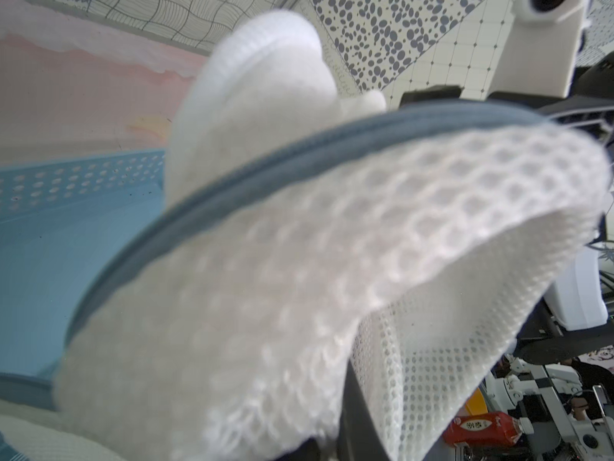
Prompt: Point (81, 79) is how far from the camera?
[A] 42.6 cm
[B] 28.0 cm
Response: [A] 42.6 cm

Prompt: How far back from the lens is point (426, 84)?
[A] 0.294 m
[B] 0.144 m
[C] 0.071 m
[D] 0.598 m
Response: [D] 0.598 m

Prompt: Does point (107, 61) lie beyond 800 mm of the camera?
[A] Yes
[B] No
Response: [B] No

